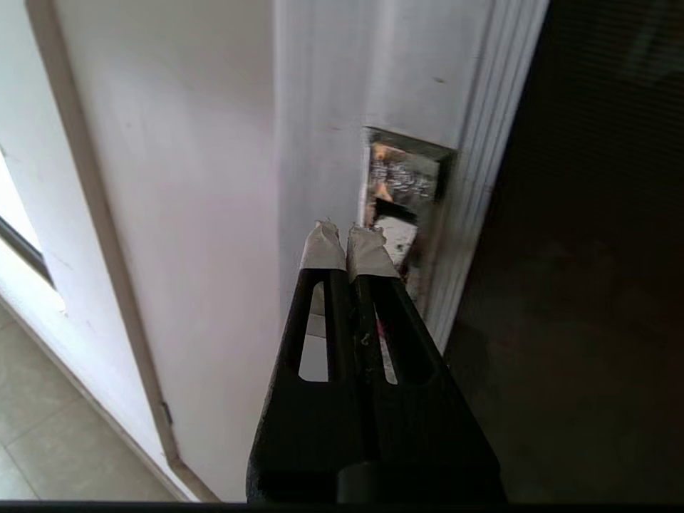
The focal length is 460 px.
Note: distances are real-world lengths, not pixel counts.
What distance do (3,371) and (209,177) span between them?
1.765m

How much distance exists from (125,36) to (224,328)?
1.393ft

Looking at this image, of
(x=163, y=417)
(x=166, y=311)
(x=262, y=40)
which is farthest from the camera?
(x=163, y=417)

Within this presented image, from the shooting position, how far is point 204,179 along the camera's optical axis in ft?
1.828

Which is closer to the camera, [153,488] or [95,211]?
[95,211]

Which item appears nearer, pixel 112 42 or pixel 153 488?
pixel 112 42

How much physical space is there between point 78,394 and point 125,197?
128.5 cm

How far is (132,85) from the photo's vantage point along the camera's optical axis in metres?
0.551

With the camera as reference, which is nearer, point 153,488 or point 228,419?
point 228,419

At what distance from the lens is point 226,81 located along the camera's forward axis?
45.6cm

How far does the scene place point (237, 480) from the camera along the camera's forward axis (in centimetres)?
105.0

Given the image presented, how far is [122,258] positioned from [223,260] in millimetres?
329

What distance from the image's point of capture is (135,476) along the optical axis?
144.0 cm

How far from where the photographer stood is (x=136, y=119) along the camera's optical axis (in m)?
0.583

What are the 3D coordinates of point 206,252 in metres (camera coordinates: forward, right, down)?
(0.636, -0.190, -0.005)

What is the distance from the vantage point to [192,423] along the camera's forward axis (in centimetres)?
106.0

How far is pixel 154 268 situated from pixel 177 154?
0.278m

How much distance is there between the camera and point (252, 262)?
579mm

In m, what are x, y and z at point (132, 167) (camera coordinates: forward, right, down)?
(0.644, -0.303, -0.129)

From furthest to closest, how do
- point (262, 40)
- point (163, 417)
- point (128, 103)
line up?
point (163, 417) → point (128, 103) → point (262, 40)

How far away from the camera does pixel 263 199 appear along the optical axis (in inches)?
20.09

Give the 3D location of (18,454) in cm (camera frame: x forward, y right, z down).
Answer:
(148.5, -110.9, 68.3)

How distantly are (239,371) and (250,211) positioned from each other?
329 millimetres
